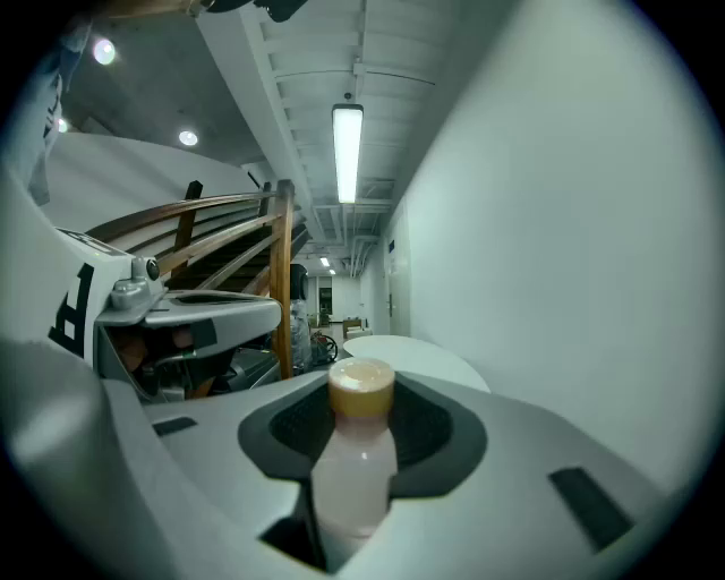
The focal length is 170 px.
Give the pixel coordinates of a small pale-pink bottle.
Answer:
(357, 454)

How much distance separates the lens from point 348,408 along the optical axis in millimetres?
80

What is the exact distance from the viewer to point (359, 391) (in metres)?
0.079
